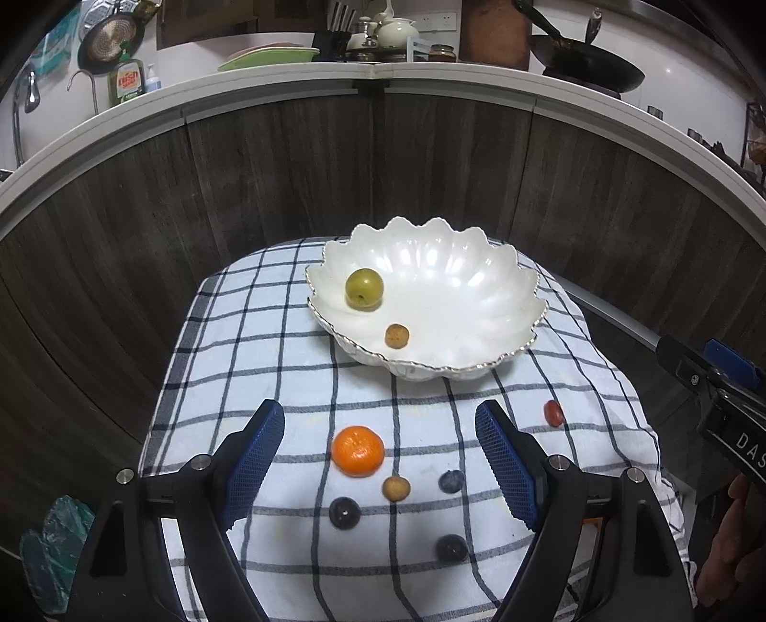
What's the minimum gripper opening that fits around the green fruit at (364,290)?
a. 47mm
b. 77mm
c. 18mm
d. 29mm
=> a
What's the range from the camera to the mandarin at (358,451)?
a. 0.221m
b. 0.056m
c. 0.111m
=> a
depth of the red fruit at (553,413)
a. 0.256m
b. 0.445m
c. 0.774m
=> a
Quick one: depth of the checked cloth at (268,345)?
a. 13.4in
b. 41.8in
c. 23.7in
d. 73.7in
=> a
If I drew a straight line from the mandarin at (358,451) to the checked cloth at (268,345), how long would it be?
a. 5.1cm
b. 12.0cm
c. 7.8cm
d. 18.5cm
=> d
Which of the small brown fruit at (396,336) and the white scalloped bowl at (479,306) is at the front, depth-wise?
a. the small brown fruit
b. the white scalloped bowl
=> a
